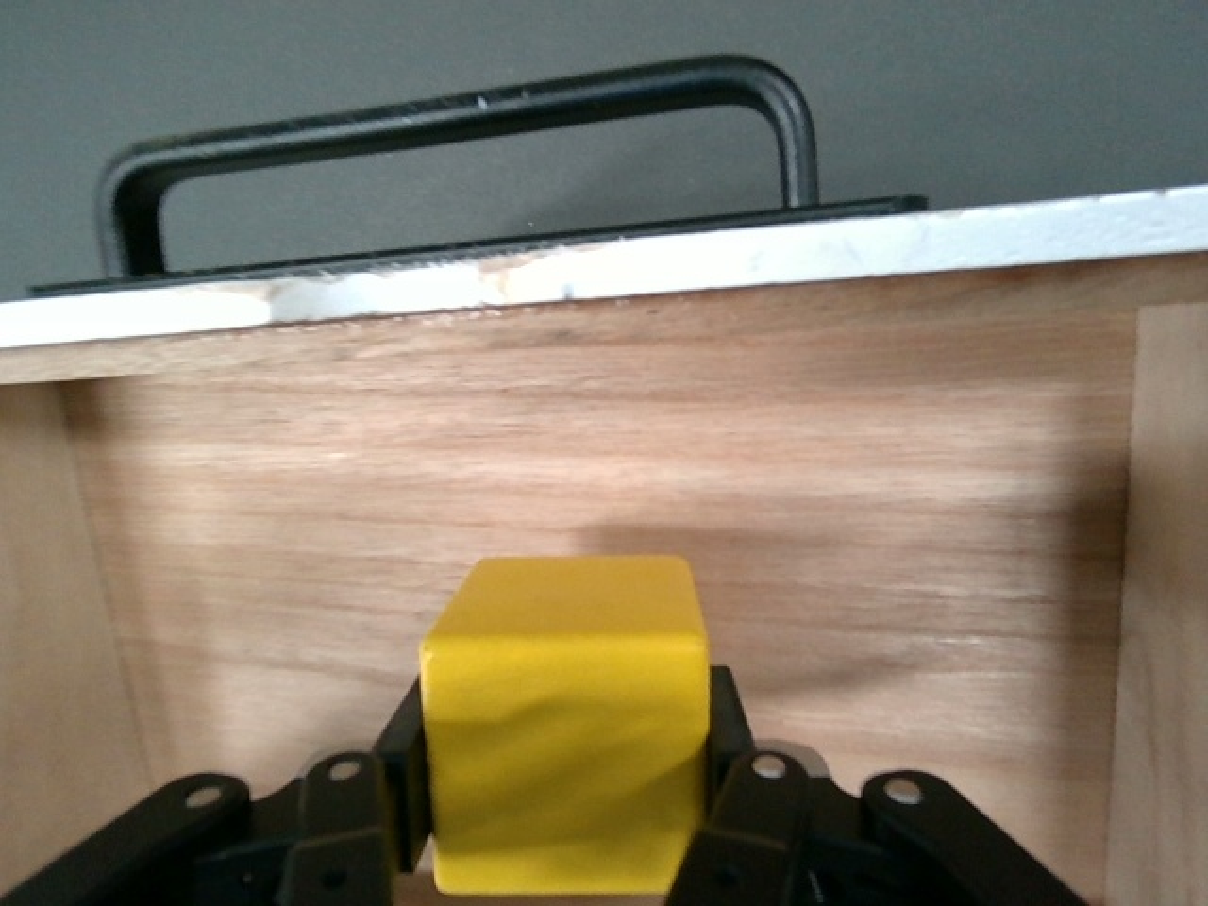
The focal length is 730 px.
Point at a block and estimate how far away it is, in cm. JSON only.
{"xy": [565, 737], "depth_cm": 12.3}
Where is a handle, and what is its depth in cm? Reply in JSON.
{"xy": [453, 123], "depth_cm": 15.1}
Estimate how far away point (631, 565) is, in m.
0.163
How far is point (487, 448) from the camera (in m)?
0.202
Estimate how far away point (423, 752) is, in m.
0.133
